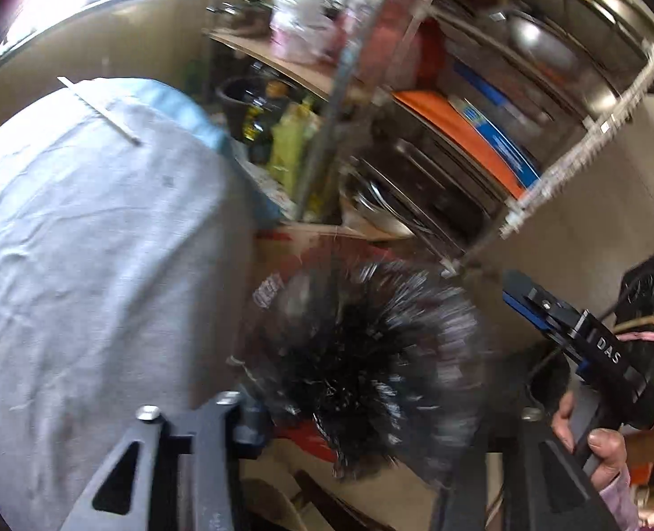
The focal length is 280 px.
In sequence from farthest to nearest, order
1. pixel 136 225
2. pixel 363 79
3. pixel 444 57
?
pixel 444 57, pixel 363 79, pixel 136 225

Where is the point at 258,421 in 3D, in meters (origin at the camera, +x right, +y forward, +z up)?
(-0.021, 0.072, -0.047)

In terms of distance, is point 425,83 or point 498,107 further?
point 425,83

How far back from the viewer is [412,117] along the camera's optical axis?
0.40 meters

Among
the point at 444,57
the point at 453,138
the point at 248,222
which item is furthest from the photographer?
the point at 444,57

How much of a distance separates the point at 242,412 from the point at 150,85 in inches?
19.94

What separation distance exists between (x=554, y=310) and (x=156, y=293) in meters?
0.27

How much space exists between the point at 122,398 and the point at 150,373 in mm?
32

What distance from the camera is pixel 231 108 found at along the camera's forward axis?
745 mm

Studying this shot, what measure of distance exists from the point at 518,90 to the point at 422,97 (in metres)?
0.21

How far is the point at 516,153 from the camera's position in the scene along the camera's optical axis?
372mm

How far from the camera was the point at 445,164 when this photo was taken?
2.419ft

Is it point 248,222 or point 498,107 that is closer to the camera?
point 248,222

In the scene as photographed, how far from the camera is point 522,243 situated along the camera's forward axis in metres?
0.74

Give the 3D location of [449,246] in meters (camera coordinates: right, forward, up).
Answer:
(0.234, 0.486, 0.037)

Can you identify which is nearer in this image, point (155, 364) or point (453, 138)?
point (155, 364)

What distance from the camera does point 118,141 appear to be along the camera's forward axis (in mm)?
243

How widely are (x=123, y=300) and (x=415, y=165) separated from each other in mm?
643

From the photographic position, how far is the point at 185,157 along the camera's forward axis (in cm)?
23.5

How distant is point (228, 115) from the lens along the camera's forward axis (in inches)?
31.18

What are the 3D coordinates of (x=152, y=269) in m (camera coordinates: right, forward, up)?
(-0.135, 0.182, -0.002)

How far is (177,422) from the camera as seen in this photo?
63 millimetres

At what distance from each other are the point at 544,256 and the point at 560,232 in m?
0.10
